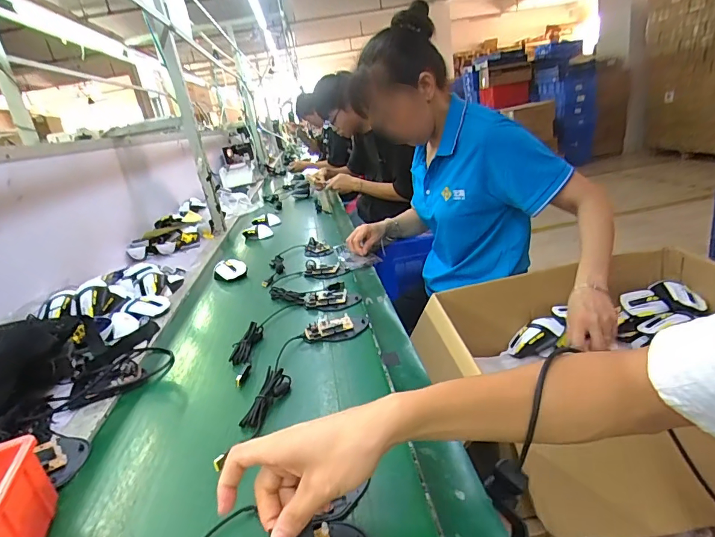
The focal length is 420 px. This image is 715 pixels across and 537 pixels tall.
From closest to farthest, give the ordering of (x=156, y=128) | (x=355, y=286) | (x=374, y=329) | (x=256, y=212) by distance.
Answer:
(x=374, y=329)
(x=355, y=286)
(x=156, y=128)
(x=256, y=212)

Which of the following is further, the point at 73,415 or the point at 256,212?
the point at 256,212

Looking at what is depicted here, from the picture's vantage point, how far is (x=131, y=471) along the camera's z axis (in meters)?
0.48

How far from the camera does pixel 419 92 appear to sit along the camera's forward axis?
855mm

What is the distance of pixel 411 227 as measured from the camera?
1148mm

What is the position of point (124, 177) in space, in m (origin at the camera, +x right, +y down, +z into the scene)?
(-0.809, -0.317, 1.465)

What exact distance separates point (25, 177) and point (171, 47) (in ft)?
2.38

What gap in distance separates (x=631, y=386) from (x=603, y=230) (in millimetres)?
501

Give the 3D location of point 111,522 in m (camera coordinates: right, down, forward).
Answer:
(-0.245, 0.253, 0.420)

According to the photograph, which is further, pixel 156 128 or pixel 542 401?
pixel 156 128

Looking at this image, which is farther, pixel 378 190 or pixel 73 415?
pixel 378 190

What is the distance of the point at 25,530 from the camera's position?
0.38 m

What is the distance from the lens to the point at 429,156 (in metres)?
0.99

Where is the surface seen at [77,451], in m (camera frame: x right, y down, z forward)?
(-0.347, 0.227, 0.521)

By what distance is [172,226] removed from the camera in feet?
5.01

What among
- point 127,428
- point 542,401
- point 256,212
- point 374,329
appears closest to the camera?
point 542,401

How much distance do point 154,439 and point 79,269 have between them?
74.5 centimetres

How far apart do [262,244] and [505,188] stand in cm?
83.6

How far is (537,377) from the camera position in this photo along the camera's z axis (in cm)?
37.2

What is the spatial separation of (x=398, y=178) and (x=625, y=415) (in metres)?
1.28

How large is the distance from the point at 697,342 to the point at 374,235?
76.4 cm

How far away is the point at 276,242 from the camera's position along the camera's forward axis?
1423 mm

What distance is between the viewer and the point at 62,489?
1.591ft
